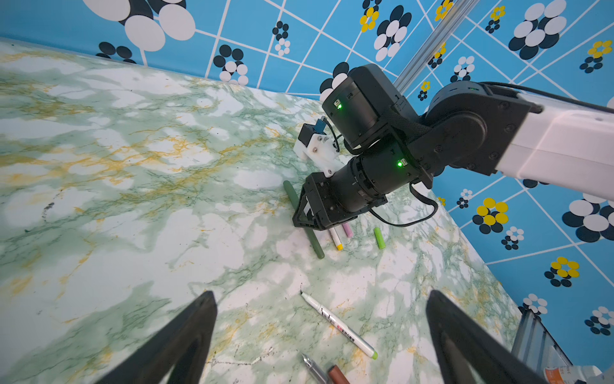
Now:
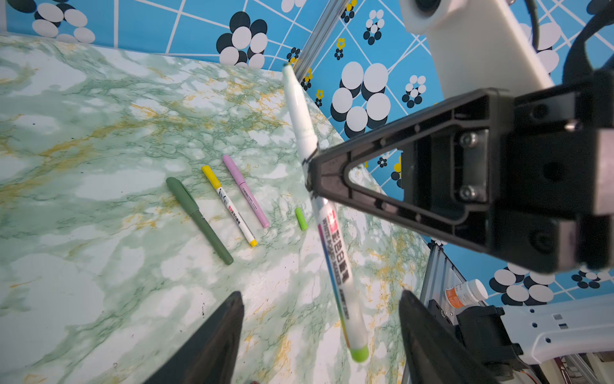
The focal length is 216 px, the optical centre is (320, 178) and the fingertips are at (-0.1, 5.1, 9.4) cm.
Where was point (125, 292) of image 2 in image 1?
[255, 255]
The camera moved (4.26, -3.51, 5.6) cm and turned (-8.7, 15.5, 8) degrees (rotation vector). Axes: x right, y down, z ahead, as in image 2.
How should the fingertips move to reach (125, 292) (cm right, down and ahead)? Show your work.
In image 1: (255, 255)
Lens distortion: small
Corrected for the turn = (255, 255) rotated by (8.7, -15.5, -8) degrees = (200, 239)
Disparity in x = 200 - 125 = 75 px
Pixels from centre = 200 - 320 = -120 px
Depth = (focal length * move right - pixels from centre * move ahead) / disparity = (216 * 4.26 - (-120) * 5.6) / 75 = (920.16 - (-672)) / 75 = 1592.16 / 75 = 21.2 cm
Right of the camera ≈ -19.3 cm
Down from the camera ≈ 10.5 cm
Offset = (right, down, depth) - fingertips = (-19.3, 10.5, 21.2) - (-0.1, 5.1, 9.4) = (-19.2, 5.4, 11.8) cm
If I closed now, would that point be between the fingertips? no
